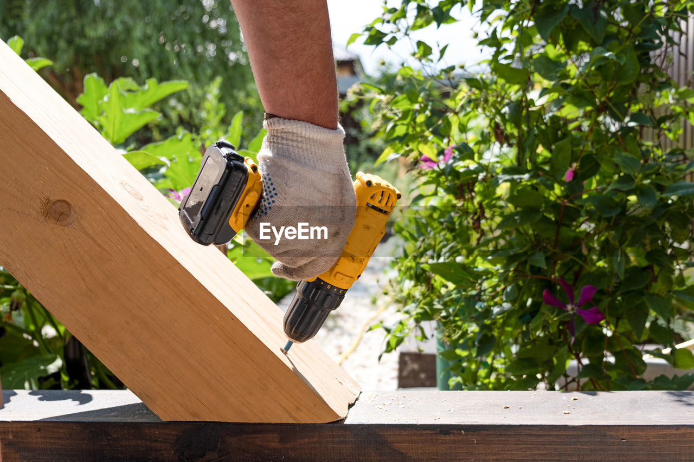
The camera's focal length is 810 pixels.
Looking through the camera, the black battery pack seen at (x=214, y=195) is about 0.829 m away.
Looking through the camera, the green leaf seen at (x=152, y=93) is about 1.585 m away.
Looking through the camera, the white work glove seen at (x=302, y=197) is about 0.843 m away.
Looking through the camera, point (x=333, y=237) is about 0.883 m away.
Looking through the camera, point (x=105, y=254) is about 0.893 m away.
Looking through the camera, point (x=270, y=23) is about 0.785 m away.
